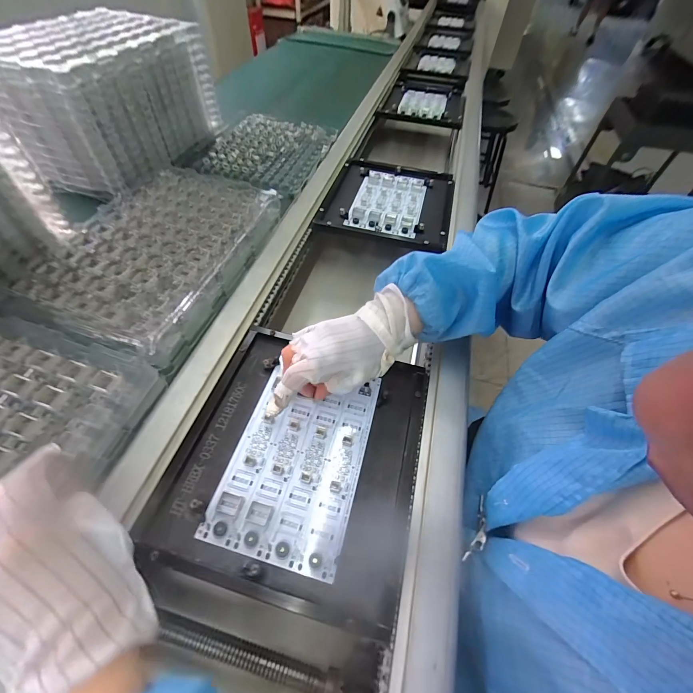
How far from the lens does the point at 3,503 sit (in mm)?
186

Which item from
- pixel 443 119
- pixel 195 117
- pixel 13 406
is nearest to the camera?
pixel 13 406

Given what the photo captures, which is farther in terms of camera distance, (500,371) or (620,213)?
(500,371)

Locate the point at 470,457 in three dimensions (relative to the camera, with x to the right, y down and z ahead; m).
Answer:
(0.151, 0.135, 0.389)

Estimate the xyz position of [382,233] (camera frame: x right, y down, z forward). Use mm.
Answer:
(63, -197, 558)

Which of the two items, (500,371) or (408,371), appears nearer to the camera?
(408,371)

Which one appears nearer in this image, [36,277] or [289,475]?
[289,475]

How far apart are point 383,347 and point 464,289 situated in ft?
0.342

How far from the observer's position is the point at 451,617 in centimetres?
25.6

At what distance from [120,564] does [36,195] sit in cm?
48.5

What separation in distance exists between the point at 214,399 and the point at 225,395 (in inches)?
0.52

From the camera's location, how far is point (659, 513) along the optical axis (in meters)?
0.190

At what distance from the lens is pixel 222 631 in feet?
1.006

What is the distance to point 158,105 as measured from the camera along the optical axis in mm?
556

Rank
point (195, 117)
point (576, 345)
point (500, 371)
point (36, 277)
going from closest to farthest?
1. point (576, 345)
2. point (36, 277)
3. point (195, 117)
4. point (500, 371)

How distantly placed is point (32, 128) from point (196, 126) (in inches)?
11.00

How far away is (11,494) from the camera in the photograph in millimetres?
190

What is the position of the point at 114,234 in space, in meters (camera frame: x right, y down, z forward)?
(-0.314, -0.152, 0.433)

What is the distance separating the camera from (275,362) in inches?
15.48

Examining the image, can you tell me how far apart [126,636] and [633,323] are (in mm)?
373

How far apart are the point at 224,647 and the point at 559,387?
0.387 meters

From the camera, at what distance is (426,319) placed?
32.9 centimetres

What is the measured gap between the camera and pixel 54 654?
0.539 feet
